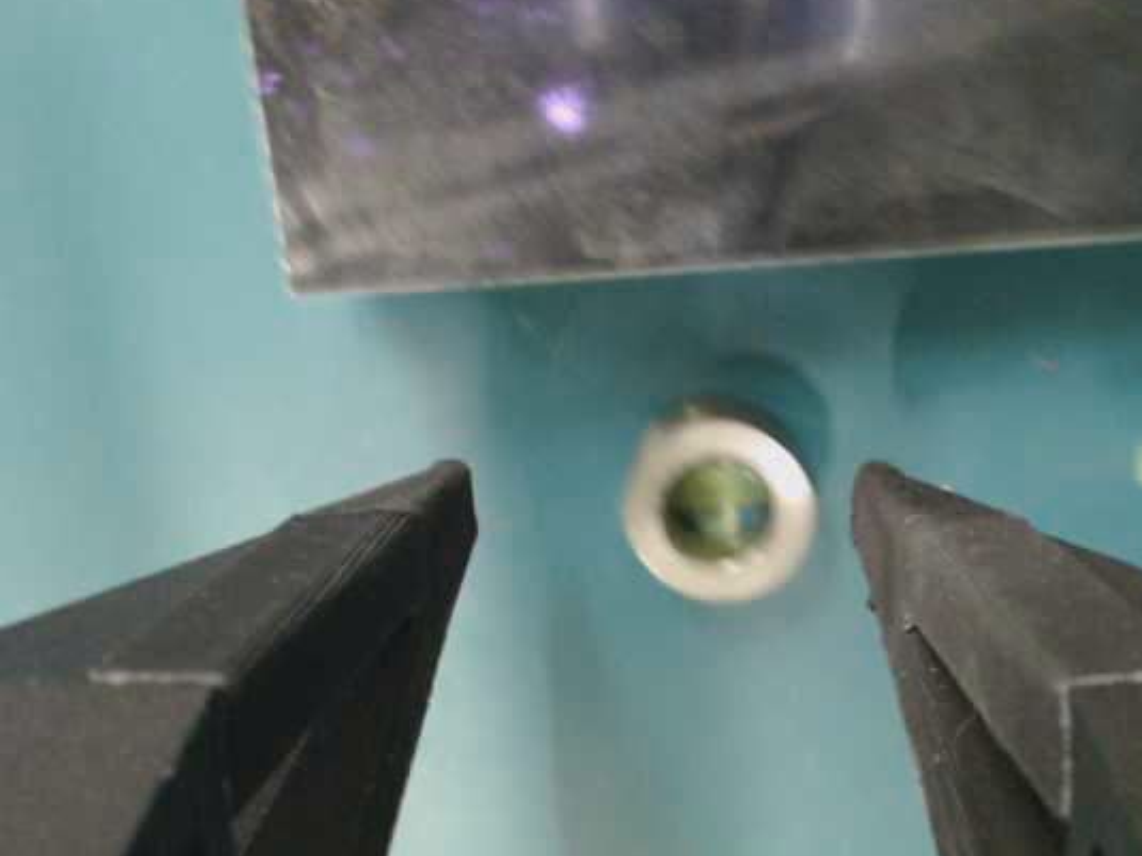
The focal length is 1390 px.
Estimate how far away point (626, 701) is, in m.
0.20
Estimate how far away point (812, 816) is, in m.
0.21
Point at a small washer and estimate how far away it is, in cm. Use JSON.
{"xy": [718, 506], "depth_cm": 19.1}
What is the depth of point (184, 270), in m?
0.18
